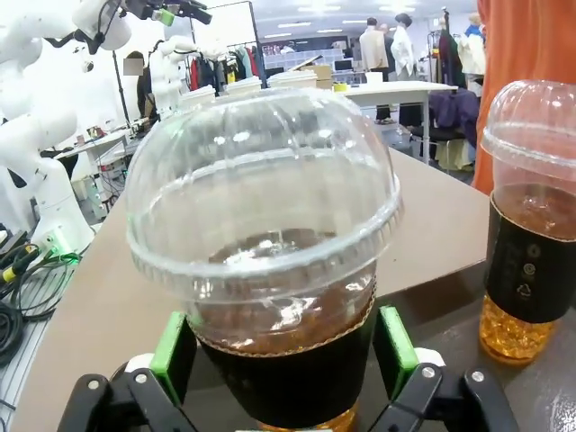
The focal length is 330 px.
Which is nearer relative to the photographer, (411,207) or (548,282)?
(548,282)

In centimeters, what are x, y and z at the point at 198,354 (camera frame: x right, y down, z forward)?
(-6.3, 9.0, 20.9)

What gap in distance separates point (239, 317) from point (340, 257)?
0.03 m

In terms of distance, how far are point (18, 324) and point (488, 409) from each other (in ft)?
2.41

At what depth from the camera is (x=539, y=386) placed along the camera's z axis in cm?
15.4

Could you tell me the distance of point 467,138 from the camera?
2550 millimetres

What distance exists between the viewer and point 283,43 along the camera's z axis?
475.8cm

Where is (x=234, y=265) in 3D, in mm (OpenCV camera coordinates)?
(-13, 10, 79)

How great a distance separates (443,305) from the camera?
237mm

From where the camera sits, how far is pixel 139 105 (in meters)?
2.46

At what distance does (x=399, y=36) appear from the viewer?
3616 millimetres

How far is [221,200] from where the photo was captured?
82mm

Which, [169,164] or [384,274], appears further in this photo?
[384,274]

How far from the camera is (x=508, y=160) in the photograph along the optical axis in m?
0.13

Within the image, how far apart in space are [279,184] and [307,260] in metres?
0.02

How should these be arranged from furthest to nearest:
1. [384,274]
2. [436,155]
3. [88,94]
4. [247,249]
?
1. [436,155]
2. [88,94]
3. [384,274]
4. [247,249]

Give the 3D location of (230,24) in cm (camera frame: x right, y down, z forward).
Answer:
(-85.6, -294.8, 412.7)

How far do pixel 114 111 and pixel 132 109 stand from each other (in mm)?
172

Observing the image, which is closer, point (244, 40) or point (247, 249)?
point (247, 249)

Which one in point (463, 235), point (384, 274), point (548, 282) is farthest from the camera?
point (463, 235)

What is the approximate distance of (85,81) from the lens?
209.4cm

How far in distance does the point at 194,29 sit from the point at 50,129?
4.38 metres

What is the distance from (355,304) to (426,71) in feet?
19.22
